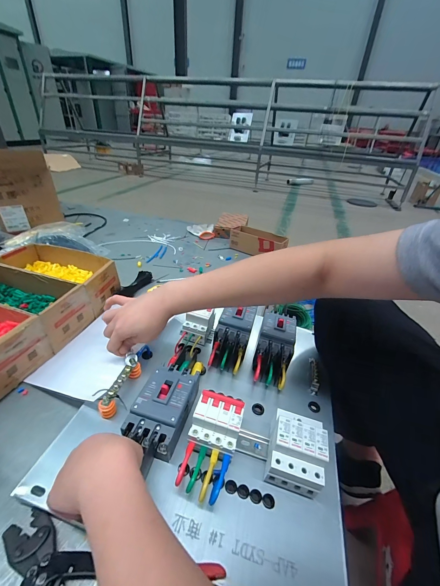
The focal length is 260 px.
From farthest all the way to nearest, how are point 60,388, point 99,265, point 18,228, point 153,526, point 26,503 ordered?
point 18,228, point 99,265, point 60,388, point 26,503, point 153,526

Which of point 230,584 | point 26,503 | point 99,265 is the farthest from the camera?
point 99,265

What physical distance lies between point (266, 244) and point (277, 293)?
0.628 meters

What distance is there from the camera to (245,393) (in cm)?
50.1

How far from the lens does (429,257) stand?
0.290 m

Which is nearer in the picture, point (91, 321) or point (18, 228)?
point (91, 321)

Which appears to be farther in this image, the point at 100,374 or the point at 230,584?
the point at 100,374

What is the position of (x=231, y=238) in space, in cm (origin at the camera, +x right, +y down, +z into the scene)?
(4.6, -22.9, 108.5)

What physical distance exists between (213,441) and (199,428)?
1.11 inches

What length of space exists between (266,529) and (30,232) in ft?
3.970

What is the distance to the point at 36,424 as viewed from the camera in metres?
0.456

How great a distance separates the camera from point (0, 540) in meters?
0.326

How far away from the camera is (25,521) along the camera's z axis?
13.39 inches

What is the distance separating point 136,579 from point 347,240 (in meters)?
0.417

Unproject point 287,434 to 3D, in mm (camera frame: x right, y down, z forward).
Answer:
(96, 201, 370)

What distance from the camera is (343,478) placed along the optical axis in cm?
65.5

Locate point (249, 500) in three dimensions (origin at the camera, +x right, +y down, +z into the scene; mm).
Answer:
(41, 288, 362)

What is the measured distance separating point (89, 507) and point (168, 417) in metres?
0.154

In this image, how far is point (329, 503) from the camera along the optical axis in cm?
36.4

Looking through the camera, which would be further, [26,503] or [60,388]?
[60,388]

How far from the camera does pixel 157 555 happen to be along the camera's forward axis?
0.197 m

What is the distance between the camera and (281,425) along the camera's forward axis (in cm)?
37.9

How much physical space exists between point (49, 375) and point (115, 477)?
0.360m
